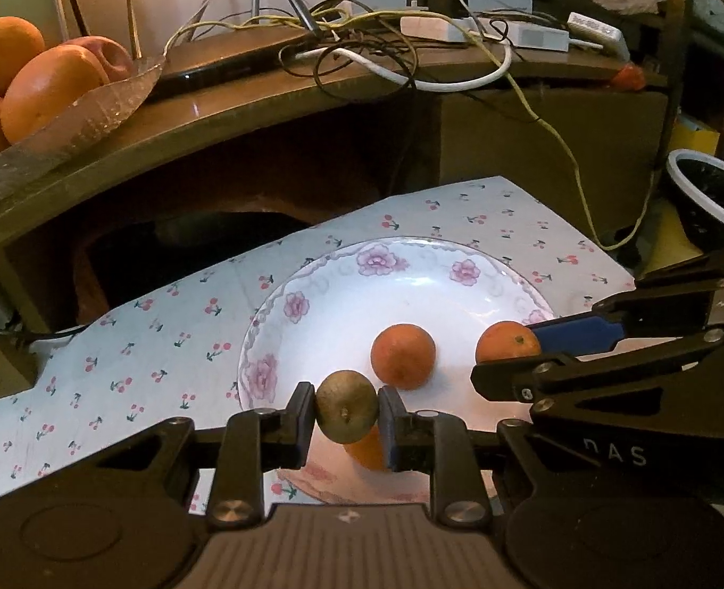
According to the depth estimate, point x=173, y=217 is 31.7 cm from the camera.
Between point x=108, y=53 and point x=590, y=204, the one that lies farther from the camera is point x=590, y=204.
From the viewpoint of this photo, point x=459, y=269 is 25.4 cm away.
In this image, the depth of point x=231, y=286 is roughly 29.5 cm.
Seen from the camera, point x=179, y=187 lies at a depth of 32.9 cm.
